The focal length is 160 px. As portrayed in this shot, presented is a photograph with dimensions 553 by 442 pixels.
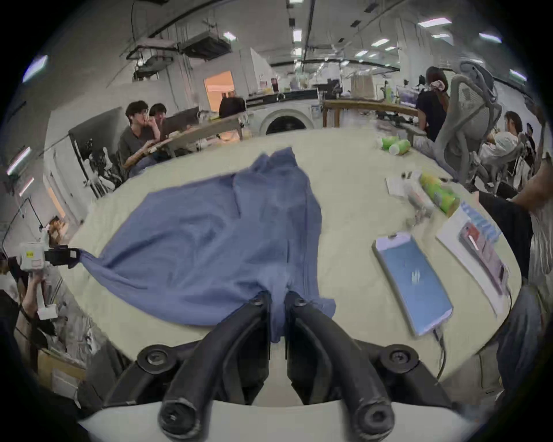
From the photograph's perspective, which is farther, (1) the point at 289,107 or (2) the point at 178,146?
(2) the point at 178,146

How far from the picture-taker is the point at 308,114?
1.091m

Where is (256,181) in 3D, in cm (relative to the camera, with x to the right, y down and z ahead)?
(-4.7, -9.6, 38.4)

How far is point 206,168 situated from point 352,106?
1152 millimetres

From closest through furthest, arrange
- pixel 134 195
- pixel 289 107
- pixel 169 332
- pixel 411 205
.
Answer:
pixel 169 332 → pixel 411 205 → pixel 134 195 → pixel 289 107

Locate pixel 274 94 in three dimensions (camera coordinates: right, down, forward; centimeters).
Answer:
(-1.4, -97.8, 101.6)

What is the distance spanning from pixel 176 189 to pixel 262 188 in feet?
1.094

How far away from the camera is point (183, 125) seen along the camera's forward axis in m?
1.242

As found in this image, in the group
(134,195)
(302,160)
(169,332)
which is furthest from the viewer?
(134,195)

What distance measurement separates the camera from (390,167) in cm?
39.4

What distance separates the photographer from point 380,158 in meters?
0.448

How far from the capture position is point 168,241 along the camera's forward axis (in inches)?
11.60

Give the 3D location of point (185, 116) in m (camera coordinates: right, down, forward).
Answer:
(-0.888, -1.026, 1.222)

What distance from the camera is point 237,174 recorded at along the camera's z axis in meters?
0.393

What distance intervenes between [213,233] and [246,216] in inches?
2.70

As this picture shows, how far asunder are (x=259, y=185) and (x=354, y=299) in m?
0.302

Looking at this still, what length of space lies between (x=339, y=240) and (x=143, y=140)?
191.7cm

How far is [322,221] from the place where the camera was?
10.99 inches

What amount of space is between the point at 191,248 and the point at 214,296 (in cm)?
13.9

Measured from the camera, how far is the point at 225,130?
3.995 ft

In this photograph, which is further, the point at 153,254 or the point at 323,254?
the point at 153,254

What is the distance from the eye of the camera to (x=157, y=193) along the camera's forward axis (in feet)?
1.684
